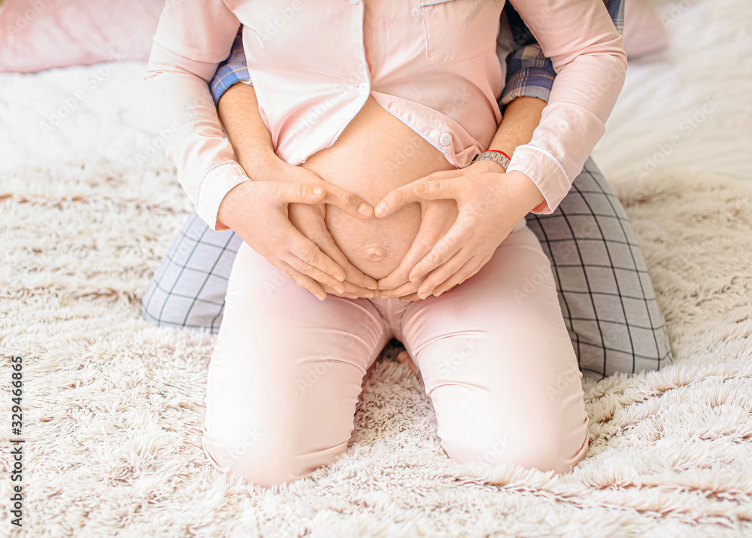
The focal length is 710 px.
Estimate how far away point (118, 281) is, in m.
0.873
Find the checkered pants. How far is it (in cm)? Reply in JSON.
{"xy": [564, 234], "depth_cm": 82.2}
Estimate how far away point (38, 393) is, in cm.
69.2
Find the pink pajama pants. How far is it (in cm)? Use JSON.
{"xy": [445, 338], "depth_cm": 68.8}
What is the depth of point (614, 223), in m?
0.813
